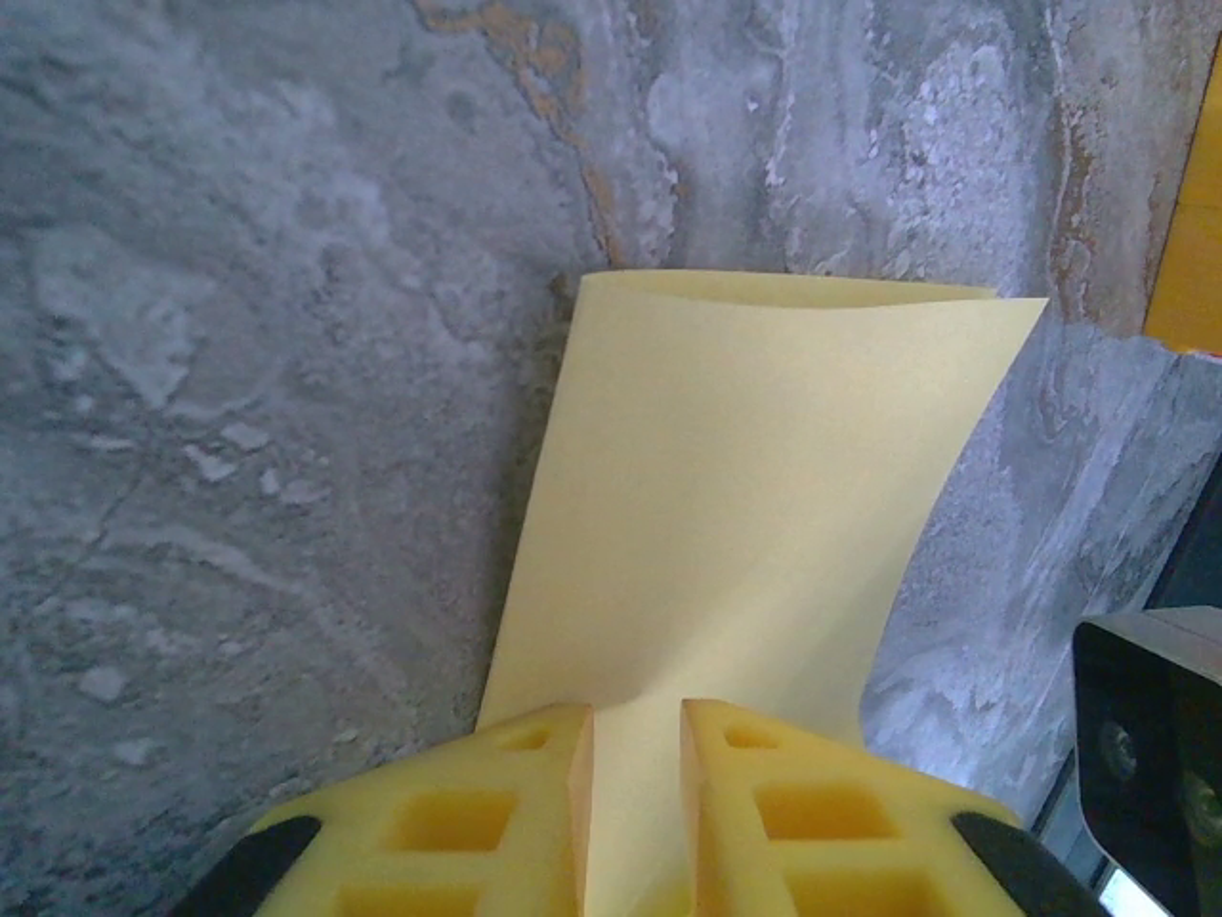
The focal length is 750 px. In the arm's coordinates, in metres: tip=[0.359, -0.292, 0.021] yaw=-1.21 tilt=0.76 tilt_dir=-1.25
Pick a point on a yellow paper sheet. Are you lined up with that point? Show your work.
Yellow paper sheet: at (764, 497)
Spot straight below the gripper: (614, 727)
Error right in the image ≈ 0.024 m
Error up in the image ≈ 0.025 m
Image right, in the arm's axes = (cos(yaw), sin(yaw)) = (cos(-1.21), sin(-1.21)) = (0.353, -0.936)
Image up, in the arm's axes = (-sin(yaw), cos(yaw)) = (0.936, 0.353)
Move = error right * image right + error up * image up = 0.024 * (0.353, -0.936) + 0.025 * (0.936, 0.353) = (0.032, -0.014) m
New position = tip + move = (0.359, -0.292) + (0.032, -0.014) = (0.391, -0.306) m
Distance to move = sqrt(0.032^2 + (-0.014)^2) = 0.035 m
Lined up (within 0.02 m)? 0.035 >= 0.02, so no
